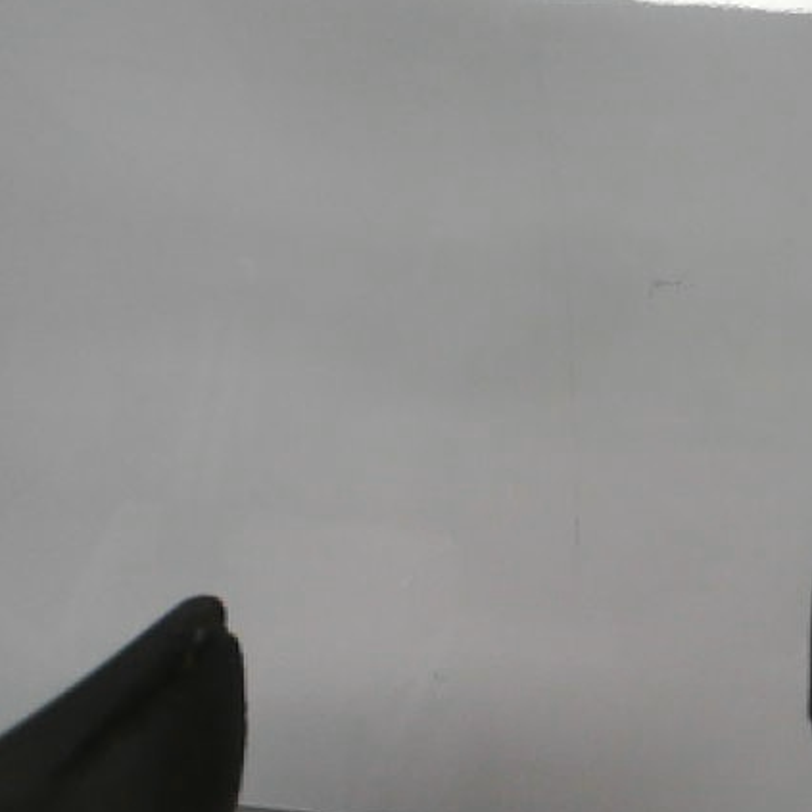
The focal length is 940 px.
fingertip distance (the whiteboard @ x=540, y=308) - 21 centimeters
